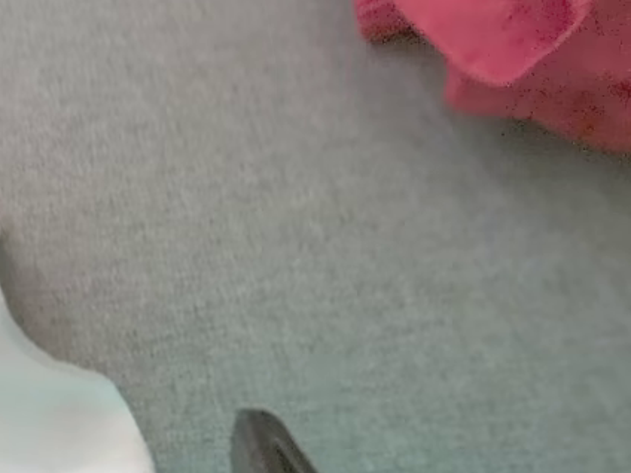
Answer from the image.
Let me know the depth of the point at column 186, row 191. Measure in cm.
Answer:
Maybe 17.9 cm.
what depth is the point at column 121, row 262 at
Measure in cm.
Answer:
Somewhere near 16.2 cm.
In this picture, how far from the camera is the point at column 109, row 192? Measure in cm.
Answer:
The camera is 17.7 cm from the point at column 109, row 192.
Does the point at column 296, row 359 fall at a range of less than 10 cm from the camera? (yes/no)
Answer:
no
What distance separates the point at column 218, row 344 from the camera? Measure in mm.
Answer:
149 mm, roughly.
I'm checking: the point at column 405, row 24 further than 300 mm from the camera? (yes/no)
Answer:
no
